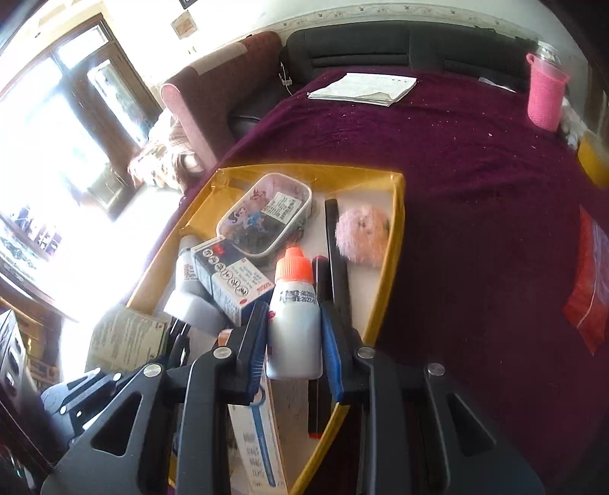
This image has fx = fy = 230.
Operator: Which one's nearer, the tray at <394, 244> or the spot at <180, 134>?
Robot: tray at <394, 244>
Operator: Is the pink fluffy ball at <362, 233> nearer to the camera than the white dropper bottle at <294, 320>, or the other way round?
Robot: white dropper bottle
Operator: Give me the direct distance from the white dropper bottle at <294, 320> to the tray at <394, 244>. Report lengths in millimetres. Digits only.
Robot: 97
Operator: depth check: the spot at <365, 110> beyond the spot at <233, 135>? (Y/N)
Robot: N.
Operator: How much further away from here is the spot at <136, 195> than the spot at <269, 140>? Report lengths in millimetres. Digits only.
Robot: 1926
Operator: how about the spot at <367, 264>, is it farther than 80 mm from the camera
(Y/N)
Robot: Y.
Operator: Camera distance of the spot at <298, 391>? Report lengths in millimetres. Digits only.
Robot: 149
